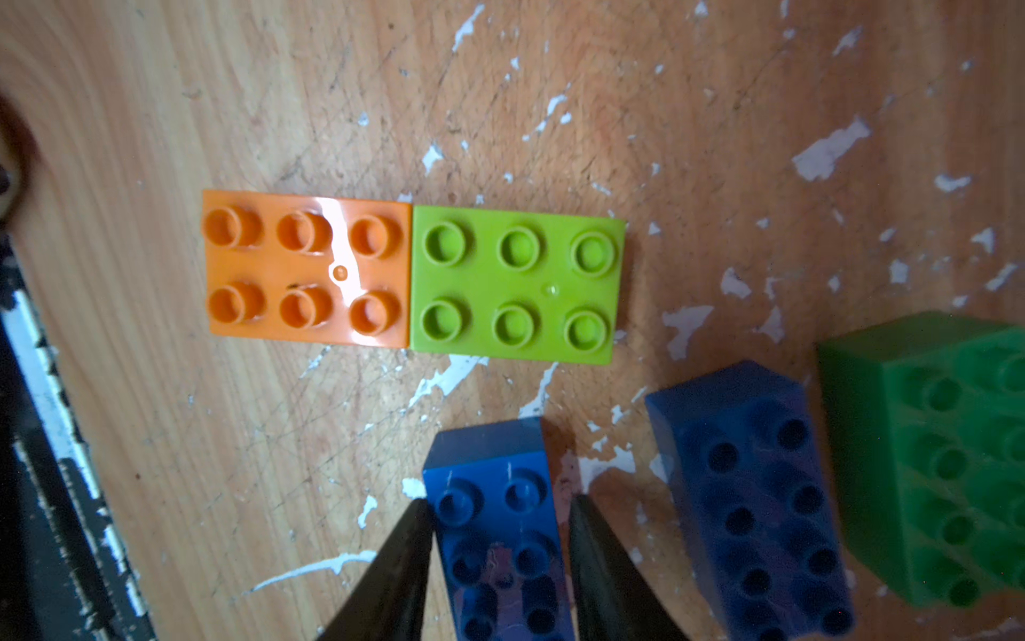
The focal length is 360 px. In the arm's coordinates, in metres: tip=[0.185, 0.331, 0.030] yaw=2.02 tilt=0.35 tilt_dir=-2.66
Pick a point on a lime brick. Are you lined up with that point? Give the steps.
Lime brick: at (514, 274)
Going straight down, the gripper lands at: (505, 518)
Error right in the image ≈ 0.001 m
Error up in the image ≈ 0.060 m
Image right, in the arm's axes = (cos(yaw), sin(yaw)) = (cos(2.02), sin(2.02)) = (-0.434, 0.901)
Image up, in the arm's axes = (-sin(yaw), cos(yaw)) = (-0.901, -0.434)
Move = error right * image right + error up * image up = 0.001 * (-0.434, 0.901) + 0.060 * (-0.901, -0.434) = (-0.054, -0.025) m
Goal = tip + move = (0.185, 0.331) + (-0.054, -0.025) = (0.131, 0.306) m
Distance to move = sqrt((-0.054)^2 + (-0.025)^2) = 0.060 m
Lined up (within 0.02 m)? 0.060 >= 0.02, so no
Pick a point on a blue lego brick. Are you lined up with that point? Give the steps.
Blue lego brick: at (486, 468)
Going straight down, the gripper lands at: (505, 518)
Error right in the image ≈ -0.004 m
Error up in the image ≈ 0.016 m
Image right, in the arm's axes = (cos(yaw), sin(yaw)) = (cos(2.02), sin(2.02)) = (-0.434, 0.901)
Image up, in the arm's axes = (-sin(yaw), cos(yaw)) = (-0.901, -0.434)
Move = error right * image right + error up * image up = -0.004 * (-0.434, 0.901) + 0.016 * (-0.901, -0.434) = (-0.013, -0.011) m
Goal = tip + move = (0.185, 0.331) + (-0.013, -0.011) = (0.172, 0.320) m
Distance to move = sqrt((-0.013)^2 + (-0.011)^2) = 0.017 m
Lined up (within 0.02 m)? 0.017 < 0.02, so yes
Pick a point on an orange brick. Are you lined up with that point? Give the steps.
Orange brick: at (307, 261)
Going straight down, the gripper lands at: (505, 518)
Error right in the image ≈ -0.047 m
Error up in the image ≈ 0.063 m
Image right, in the arm's axes = (cos(yaw), sin(yaw)) = (cos(2.02), sin(2.02)) = (-0.434, 0.901)
Image up, in the arm's axes = (-sin(yaw), cos(yaw)) = (-0.901, -0.434)
Move = error right * image right + error up * image up = -0.047 * (-0.434, 0.901) + 0.063 * (-0.901, -0.434) = (-0.036, -0.070) m
Goal = tip + move = (0.185, 0.331) + (-0.036, -0.070) = (0.149, 0.261) m
Distance to move = sqrt((-0.036)^2 + (-0.070)^2) = 0.079 m
Lined up (within 0.02 m)? 0.079 >= 0.02, so no
